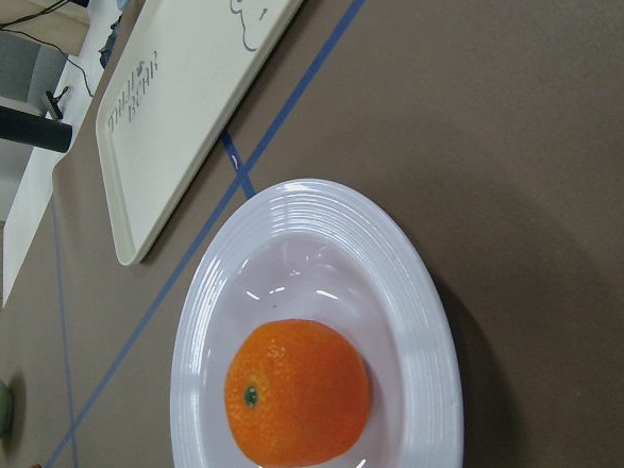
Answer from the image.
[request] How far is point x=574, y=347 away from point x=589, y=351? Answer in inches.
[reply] 0.2 inches
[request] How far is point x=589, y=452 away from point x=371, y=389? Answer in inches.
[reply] 3.7 inches
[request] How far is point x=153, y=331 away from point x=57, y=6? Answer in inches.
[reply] 42.1 inches
